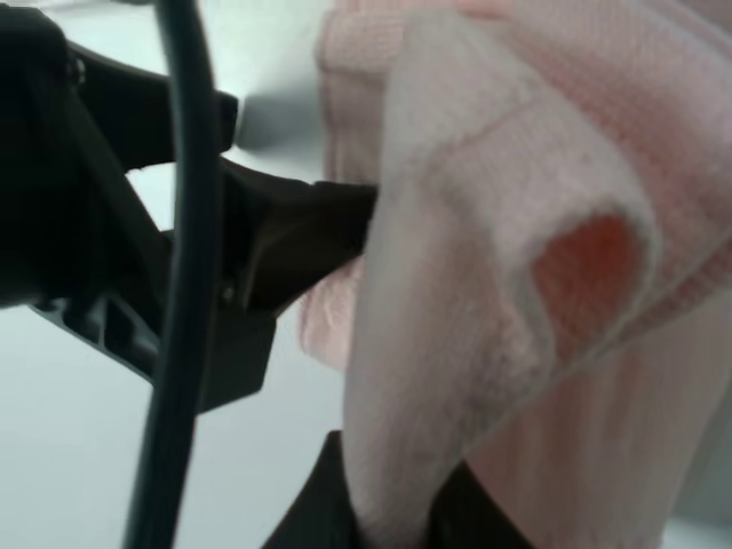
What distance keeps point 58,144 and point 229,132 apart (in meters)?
0.118

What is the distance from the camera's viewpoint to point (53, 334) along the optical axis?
0.389 metres

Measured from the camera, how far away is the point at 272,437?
0.284 meters

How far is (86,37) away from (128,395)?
17.1 cm

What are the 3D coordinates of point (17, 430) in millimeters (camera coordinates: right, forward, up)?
(-225, 452, -99)

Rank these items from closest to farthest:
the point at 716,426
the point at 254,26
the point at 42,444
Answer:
1. the point at 716,426
2. the point at 254,26
3. the point at 42,444

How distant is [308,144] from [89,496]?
280mm

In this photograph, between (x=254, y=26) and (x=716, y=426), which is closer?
(x=716, y=426)

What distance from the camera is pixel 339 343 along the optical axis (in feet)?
0.807

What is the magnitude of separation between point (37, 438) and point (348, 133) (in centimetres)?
32.3

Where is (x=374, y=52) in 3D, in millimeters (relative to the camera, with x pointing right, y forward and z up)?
(2, 211, 68)

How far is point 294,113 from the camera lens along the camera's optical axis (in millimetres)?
241

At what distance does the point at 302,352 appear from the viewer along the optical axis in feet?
0.856

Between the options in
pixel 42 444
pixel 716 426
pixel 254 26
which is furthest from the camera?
pixel 42 444

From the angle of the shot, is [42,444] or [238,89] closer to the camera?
[238,89]

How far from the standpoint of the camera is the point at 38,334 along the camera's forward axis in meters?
0.400

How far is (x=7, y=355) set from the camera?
43.3 centimetres

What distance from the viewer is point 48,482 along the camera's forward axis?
1.446 ft

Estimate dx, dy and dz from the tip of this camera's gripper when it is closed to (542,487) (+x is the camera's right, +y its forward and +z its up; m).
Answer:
(0.046, 0.075, -0.029)

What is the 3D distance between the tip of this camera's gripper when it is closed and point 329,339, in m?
0.129

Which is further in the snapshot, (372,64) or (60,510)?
(60,510)

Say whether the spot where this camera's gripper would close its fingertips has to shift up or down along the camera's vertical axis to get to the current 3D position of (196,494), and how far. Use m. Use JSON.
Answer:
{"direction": "down", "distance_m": 0.072}

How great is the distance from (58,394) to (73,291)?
0.279 metres

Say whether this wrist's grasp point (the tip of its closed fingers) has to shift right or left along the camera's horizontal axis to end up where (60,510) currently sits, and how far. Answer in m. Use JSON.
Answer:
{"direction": "left", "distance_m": 0.195}

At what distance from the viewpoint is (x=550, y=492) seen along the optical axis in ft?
0.639

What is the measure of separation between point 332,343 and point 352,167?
0.063 metres

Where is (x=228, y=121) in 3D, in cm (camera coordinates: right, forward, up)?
(-5.1, 25.5, 5.7)
